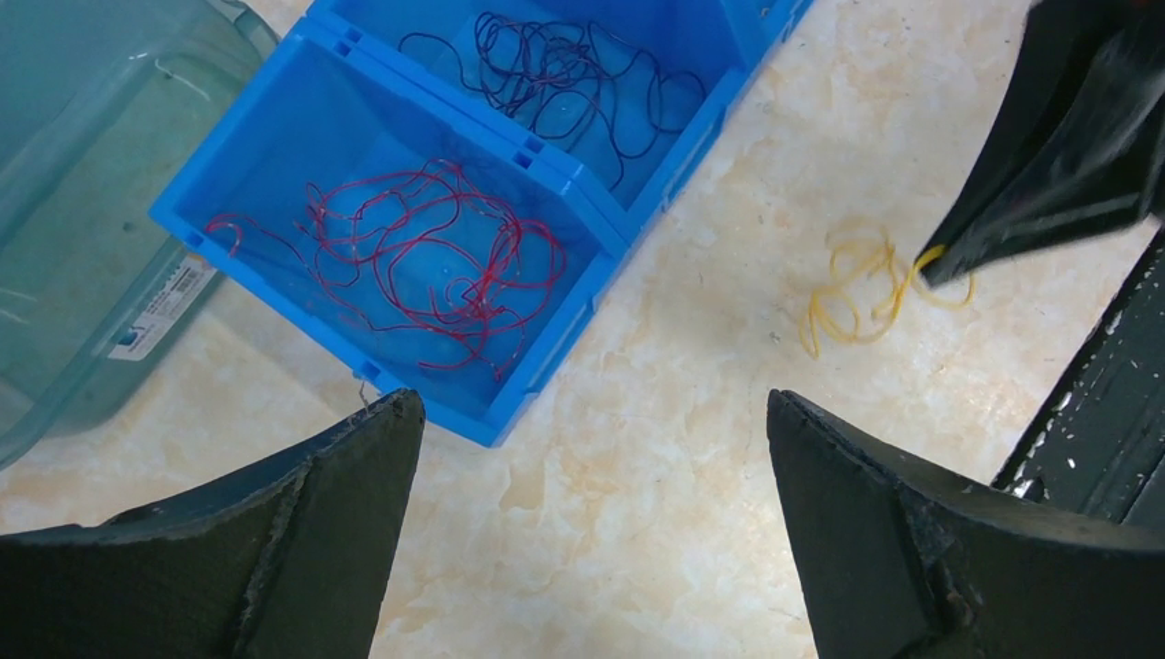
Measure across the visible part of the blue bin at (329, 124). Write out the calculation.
Real span ~ 14.8 cm
Edge pixels: (315, 340), (479, 126)
Apparent span = sqrt((479 - 315)**2 + (340 - 126)**2) = 270 px
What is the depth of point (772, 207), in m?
0.425
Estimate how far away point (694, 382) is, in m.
0.409
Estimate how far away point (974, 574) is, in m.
0.067
